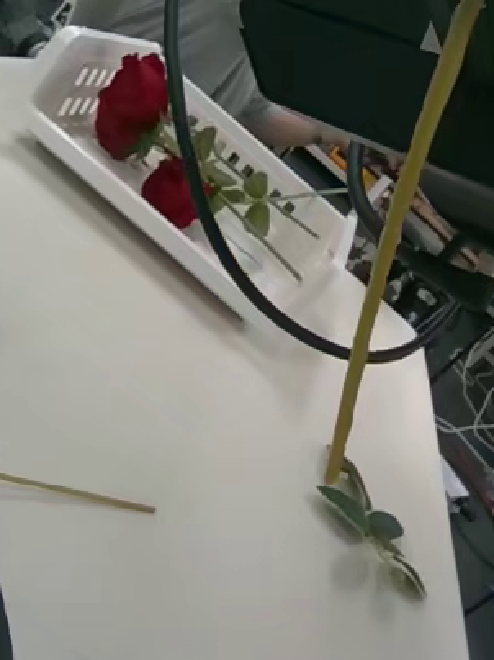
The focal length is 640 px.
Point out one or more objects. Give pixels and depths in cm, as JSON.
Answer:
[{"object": "loose thin stem", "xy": [28, 482], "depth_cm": 36.7}]

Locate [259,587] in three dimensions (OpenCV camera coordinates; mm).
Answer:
(9, 163, 424)

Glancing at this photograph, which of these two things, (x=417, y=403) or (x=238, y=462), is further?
(x=417, y=403)

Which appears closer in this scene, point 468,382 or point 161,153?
point 161,153

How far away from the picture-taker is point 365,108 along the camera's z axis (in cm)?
12.2

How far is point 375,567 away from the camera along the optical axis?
1.723ft

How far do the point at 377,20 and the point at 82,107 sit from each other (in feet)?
2.240

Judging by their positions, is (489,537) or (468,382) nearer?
(489,537)

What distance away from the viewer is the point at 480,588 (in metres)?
2.218

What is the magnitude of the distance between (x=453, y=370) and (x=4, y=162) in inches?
143.93

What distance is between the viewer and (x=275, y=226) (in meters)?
0.862

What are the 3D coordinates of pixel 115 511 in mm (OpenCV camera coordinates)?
(-76, 106, 391)

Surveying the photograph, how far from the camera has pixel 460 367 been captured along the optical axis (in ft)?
13.063

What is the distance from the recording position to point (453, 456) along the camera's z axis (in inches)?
115.46

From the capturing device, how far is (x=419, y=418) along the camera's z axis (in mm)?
828

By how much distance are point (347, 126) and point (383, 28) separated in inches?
0.79

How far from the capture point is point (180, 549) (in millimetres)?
403

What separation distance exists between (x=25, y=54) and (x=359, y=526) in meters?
2.226
